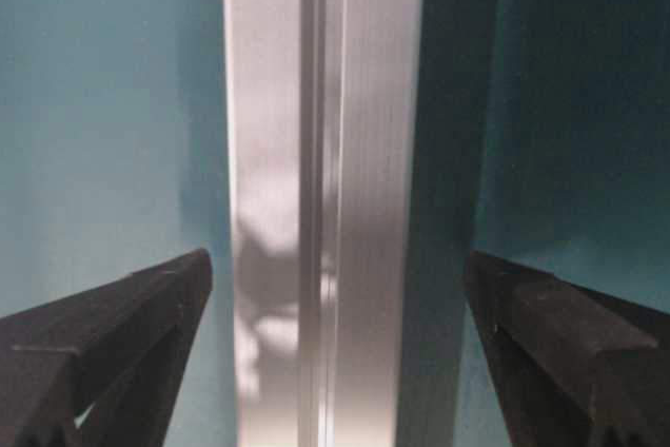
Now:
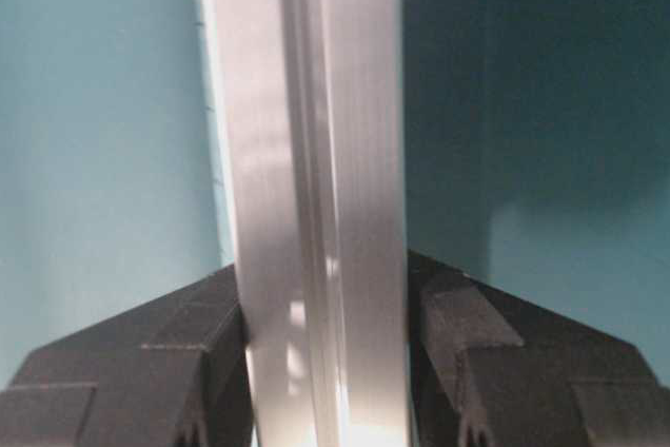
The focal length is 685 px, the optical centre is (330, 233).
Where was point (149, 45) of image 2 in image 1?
[175, 50]
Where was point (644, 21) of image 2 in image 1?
out of view
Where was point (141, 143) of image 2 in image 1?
[158, 158]
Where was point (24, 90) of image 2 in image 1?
[31, 91]
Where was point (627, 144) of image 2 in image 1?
out of view
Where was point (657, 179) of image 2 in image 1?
out of view
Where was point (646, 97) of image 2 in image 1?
out of view
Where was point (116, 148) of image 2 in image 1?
[129, 161]
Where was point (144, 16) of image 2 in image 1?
[173, 17]
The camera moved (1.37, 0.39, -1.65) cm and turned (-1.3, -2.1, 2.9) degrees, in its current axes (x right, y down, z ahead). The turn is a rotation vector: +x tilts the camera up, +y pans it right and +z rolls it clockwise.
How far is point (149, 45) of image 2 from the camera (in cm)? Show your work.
In image 1: (175, 50)
Lens distortion: small
With the camera's turn undone = (175, 50) rotated by (1.3, 2.1, -2.9) degrees = (191, 42)
Disparity in x = 191 - 149 = 42 px
Pixels from centre = 191 - 330 = -139 px
Depth = (focal length · move right - pixels from centre · move ahead) / disparity = (685 · 1.37 - (-139) · (-1.65)) / 42 = (938.45 - 229.35) / 42 = 709.1 / 42 = 16.9 cm
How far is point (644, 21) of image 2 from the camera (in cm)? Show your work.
In image 1: out of view, so can't triangulate
Estimated depth ≈ 15.9 cm
